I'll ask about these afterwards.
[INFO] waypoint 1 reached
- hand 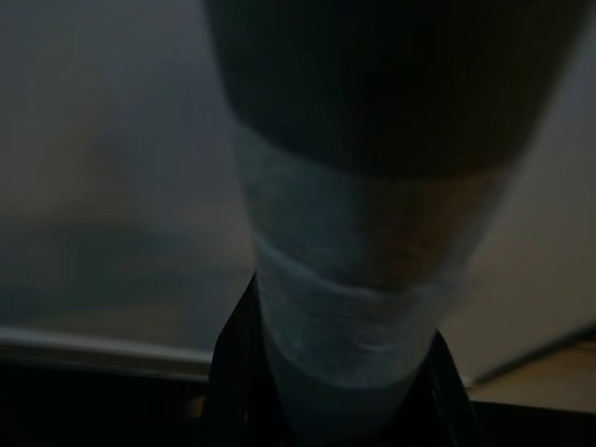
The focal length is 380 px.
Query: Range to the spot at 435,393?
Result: 0.065 metres
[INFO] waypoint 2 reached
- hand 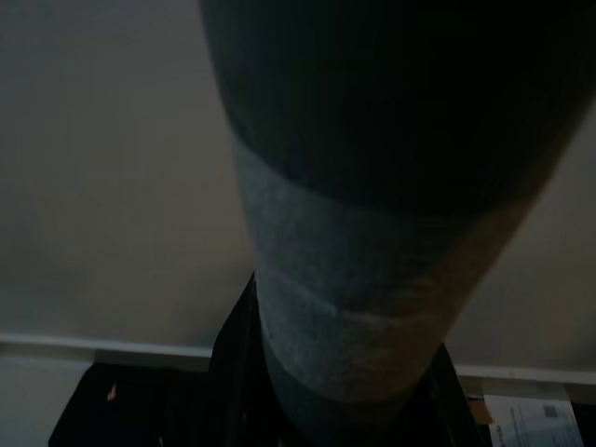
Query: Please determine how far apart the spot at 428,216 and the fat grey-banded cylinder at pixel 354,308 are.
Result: 0.017 metres
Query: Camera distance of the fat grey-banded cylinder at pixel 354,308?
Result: 0.055 metres
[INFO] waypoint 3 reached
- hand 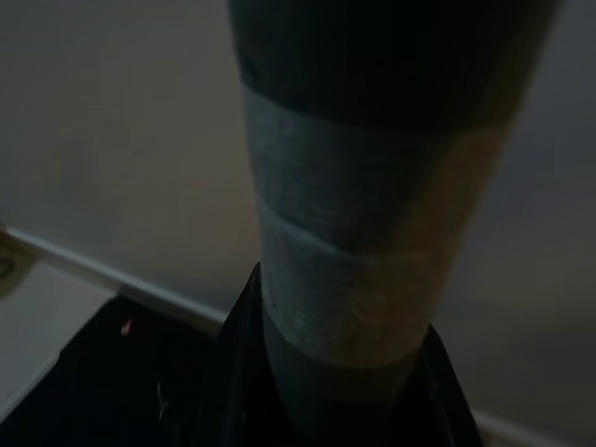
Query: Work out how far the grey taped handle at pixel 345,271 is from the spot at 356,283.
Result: 0.003 metres
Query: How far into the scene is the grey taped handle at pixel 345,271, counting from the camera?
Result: 0.068 metres
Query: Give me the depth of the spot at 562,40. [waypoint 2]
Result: 0.062 metres
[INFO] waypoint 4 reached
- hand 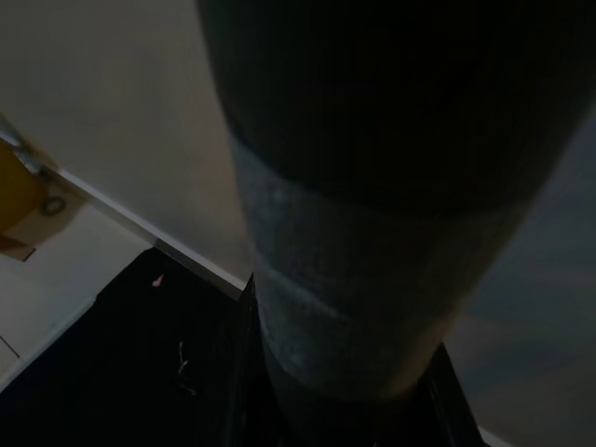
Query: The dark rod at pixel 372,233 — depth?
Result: 0.046 metres
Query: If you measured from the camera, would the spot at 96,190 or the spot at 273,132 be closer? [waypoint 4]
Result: The spot at 273,132
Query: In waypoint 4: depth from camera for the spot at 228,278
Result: 0.728 metres
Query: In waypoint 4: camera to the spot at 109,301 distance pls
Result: 0.789 metres
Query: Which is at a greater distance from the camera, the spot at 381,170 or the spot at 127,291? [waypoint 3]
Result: The spot at 127,291
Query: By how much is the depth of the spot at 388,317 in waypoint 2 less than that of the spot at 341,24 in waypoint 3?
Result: 0.027 metres
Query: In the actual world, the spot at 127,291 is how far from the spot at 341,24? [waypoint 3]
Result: 0.759 metres
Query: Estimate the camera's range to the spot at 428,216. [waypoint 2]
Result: 0.049 metres
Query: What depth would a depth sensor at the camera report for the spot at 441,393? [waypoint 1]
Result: 0.064 metres
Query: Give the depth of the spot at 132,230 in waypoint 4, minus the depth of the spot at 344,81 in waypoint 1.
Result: 0.793 metres
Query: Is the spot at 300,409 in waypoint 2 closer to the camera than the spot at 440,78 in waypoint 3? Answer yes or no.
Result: Yes
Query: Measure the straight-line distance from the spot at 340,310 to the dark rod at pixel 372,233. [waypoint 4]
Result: 0.014 metres
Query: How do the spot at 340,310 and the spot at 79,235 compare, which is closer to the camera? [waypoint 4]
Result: The spot at 340,310
